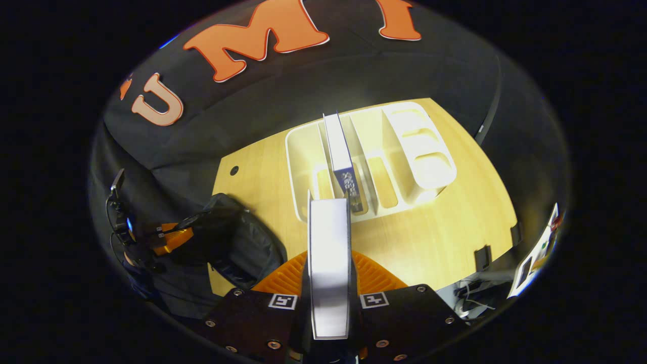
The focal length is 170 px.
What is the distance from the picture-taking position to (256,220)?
0.468 m

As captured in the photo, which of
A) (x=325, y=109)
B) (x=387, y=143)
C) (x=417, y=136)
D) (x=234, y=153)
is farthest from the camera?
(x=234, y=153)

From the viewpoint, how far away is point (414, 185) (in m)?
0.283

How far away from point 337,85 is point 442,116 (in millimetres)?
413

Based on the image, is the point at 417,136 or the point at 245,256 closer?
the point at 417,136

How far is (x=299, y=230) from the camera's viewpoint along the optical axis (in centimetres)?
45.6

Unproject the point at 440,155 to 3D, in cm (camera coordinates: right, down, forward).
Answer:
(23.8, -7.2, 26.9)

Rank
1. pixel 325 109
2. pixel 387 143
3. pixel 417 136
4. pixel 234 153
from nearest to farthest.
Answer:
pixel 417 136, pixel 387 143, pixel 325 109, pixel 234 153

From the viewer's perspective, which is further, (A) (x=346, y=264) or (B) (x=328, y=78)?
(B) (x=328, y=78)

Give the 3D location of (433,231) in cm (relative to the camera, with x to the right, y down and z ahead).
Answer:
(27.0, 12.6, 32.2)

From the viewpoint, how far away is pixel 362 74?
15.82 inches

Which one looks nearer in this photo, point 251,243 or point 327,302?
point 327,302

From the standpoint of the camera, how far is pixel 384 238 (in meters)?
0.358

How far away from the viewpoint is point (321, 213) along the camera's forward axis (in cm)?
13.4

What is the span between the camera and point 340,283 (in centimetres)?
10.6

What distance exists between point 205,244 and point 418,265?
600 mm

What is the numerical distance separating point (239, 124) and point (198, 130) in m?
0.208

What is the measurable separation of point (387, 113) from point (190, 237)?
2.083ft

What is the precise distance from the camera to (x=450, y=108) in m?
0.523

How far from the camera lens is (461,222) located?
11.83 inches

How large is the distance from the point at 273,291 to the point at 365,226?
344mm

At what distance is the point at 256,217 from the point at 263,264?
191 millimetres

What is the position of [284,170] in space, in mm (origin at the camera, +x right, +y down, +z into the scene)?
(-144, -64, 575)
